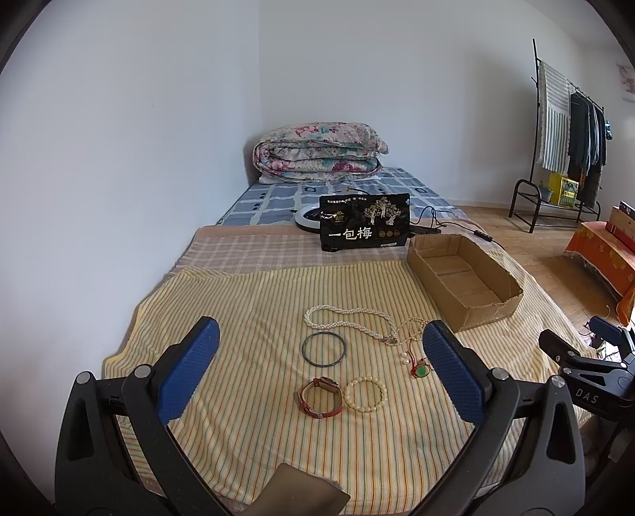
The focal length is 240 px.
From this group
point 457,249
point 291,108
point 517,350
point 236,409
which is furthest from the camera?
point 291,108

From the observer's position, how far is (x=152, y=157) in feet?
1.515

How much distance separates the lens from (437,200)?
3.462 ft

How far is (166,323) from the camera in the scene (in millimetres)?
395

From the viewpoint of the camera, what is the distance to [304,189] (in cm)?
118.2

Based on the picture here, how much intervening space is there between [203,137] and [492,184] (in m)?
2.295

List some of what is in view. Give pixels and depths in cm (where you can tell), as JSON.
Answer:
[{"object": "yellow striped cloth", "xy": [246, 318], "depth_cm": 42.6}, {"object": "empty cardboard box", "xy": [464, 276], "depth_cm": 49.8}, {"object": "cream bead bracelet", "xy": [365, 394]}, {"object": "ring light", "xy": [308, 217]}, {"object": "folded quilt", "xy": [318, 153], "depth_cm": 126.0}, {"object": "pearl necklace", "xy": [349, 318]}]

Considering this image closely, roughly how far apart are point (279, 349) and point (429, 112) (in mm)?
1926

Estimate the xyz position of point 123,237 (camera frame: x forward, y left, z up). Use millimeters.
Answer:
(383, 401, 28)

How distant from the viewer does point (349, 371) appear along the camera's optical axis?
33.1cm

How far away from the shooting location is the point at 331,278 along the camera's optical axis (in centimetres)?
52.7

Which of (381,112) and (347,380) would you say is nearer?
(347,380)

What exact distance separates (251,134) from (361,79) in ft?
2.937

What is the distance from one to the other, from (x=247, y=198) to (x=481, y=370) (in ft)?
3.849

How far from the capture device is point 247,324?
0.414 metres

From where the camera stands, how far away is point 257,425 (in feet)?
0.832

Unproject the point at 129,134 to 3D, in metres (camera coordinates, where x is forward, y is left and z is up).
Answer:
(0.356, 0.402, 0.246)

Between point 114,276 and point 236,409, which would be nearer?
point 236,409
